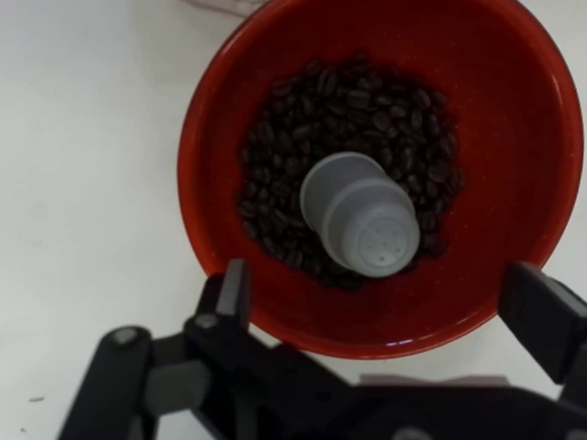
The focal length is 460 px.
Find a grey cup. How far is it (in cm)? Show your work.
Pixel: (360, 218)
Edge pixels: (321, 242), (401, 187)
Apparent size = √((401 - 321)² + (242 - 187)²) = 97 px
True size ≈ 3.9 cm
Depth = focal length × true size / apparent size = 460 × 3.9 / 97 = 18.5 cm
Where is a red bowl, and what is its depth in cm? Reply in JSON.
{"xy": [511, 142], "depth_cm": 21.0}
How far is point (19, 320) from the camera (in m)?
0.264
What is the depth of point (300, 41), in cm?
19.9
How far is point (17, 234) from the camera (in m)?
0.247
